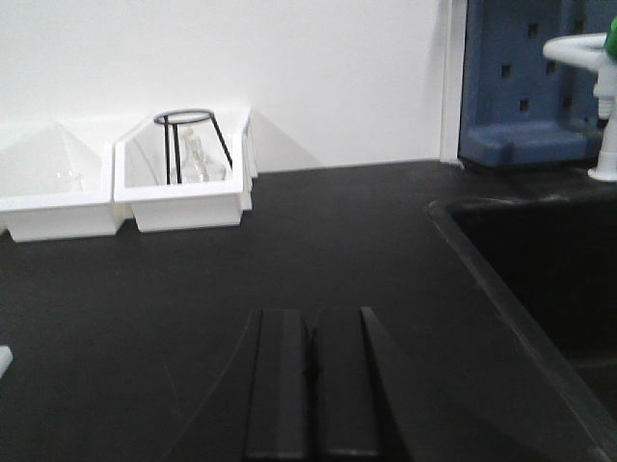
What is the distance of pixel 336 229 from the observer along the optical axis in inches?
23.43

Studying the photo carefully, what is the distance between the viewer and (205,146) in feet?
2.251

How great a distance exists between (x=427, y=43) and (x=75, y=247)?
0.590m

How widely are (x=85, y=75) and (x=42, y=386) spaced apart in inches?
20.86

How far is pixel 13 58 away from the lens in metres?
0.729

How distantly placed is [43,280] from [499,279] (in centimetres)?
47.8

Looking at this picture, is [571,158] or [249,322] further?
[571,158]

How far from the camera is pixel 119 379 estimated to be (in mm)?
375

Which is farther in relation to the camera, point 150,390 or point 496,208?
point 496,208

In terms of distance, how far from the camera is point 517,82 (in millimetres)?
757

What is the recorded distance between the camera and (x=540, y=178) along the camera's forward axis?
69.8 cm

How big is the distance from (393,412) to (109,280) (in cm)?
50.0

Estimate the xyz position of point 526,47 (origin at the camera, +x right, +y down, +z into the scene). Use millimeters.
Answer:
(333, -257, 736)

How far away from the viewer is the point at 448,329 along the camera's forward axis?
402mm

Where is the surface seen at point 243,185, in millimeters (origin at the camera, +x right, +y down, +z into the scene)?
(-80, -38, 588)

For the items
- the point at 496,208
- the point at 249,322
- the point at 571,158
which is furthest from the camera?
the point at 571,158

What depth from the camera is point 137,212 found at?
0.605 metres
